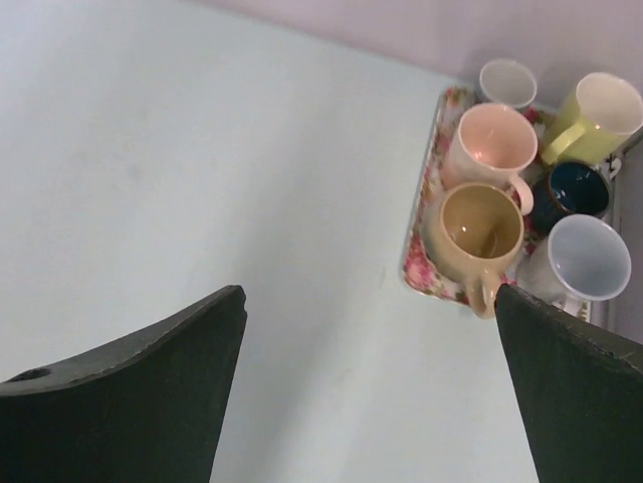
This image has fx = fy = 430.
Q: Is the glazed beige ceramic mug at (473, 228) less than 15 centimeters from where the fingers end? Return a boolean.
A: false
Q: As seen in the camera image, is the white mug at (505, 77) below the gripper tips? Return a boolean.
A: false
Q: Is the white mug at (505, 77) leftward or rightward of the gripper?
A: right
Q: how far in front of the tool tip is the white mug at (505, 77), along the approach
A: about 39.4 centimeters
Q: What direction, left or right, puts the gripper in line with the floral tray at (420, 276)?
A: right
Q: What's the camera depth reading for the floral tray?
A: about 48.6 centimeters
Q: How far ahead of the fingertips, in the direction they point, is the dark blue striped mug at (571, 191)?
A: about 28.7 centimeters
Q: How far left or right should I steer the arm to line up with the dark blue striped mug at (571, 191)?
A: right: 23.4 centimeters
